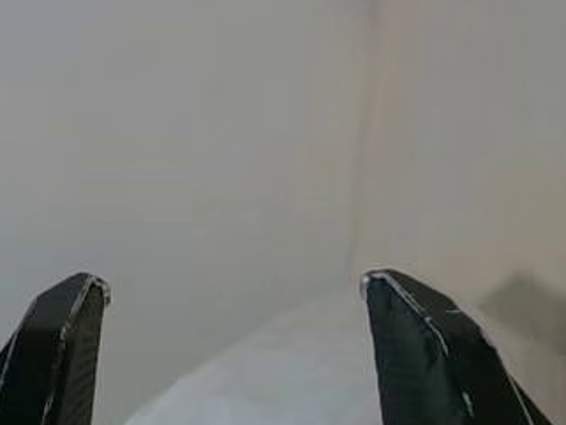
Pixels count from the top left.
### checking depth order, the spot at 2,380 or the spot at 404,350 nearer the camera?
The spot at 2,380

### Please tell me the depth of the spot at 392,392 as seen from the camera.
10.3 cm

### how far between the spot at 378,320 and the spot at 2,380
5.8 cm

